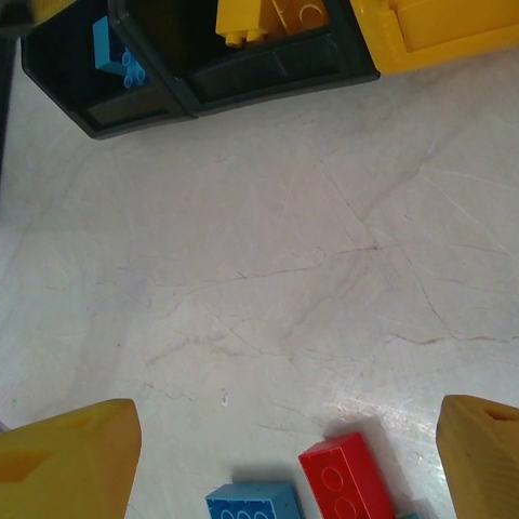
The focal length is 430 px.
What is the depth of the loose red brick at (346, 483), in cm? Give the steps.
Real span ≈ 3.8 cm
Edge pixels: (315, 497), (380, 470)
Span in pixels = √((380 − 315)² + (497 − 470)²) = 70 px
Depth = focal length × real span / span in pixels = 430 × 3.8 / 70 = 23.3 cm
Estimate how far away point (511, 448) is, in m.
0.07
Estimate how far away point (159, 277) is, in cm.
33.9
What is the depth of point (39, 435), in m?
0.07
